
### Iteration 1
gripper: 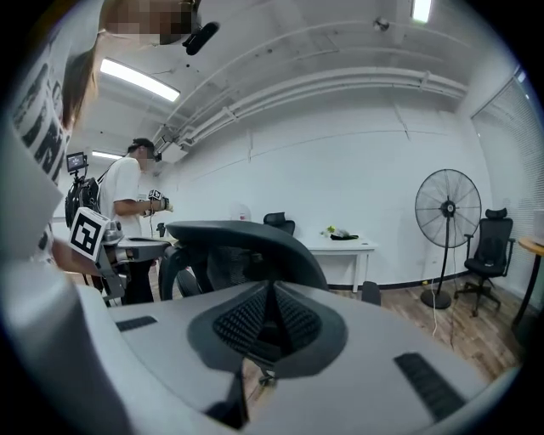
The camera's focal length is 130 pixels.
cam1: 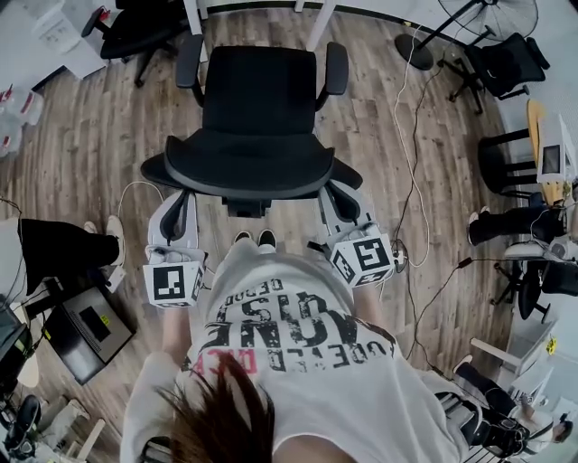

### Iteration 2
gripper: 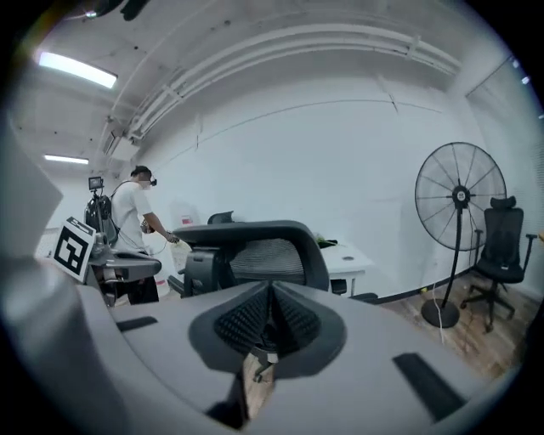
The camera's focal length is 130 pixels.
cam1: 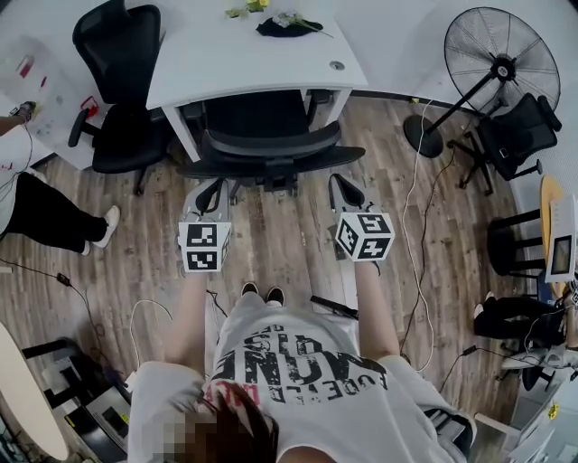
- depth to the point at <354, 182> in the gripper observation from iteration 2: 101 centimetres
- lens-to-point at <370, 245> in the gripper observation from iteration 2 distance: 99 centimetres
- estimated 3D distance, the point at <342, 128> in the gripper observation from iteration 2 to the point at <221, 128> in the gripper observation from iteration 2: 141 centimetres
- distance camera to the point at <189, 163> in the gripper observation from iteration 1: 294 centimetres
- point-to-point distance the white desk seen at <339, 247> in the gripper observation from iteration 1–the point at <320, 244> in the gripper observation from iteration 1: 24 centimetres
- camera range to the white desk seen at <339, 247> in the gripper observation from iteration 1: 105 centimetres
